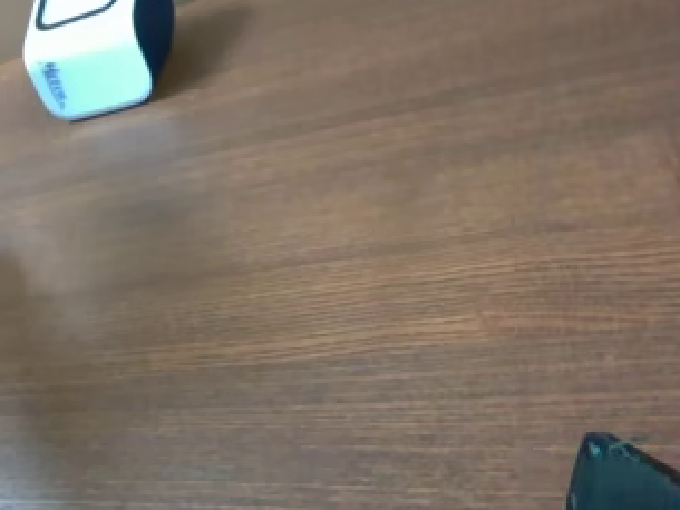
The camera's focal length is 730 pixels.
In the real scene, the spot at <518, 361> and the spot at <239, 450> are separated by 10 cm, point to point.
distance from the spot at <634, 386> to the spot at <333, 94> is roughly 24 cm
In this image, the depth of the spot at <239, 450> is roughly 26 cm.
